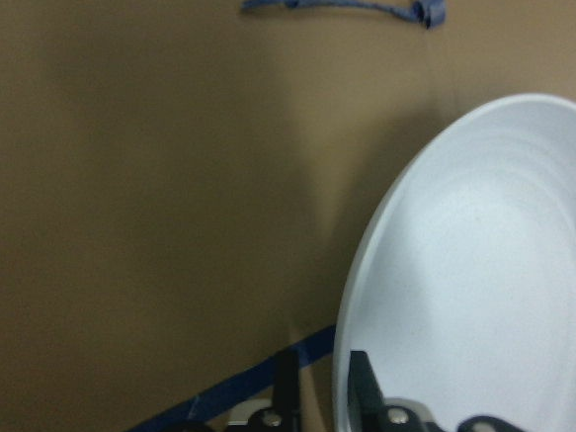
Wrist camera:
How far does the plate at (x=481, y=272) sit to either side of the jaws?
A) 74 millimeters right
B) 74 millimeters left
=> A) 74 millimeters right
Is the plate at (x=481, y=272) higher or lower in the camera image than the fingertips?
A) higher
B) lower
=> A) higher
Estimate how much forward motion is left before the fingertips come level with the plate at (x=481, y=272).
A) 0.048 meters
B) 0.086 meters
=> A) 0.048 meters
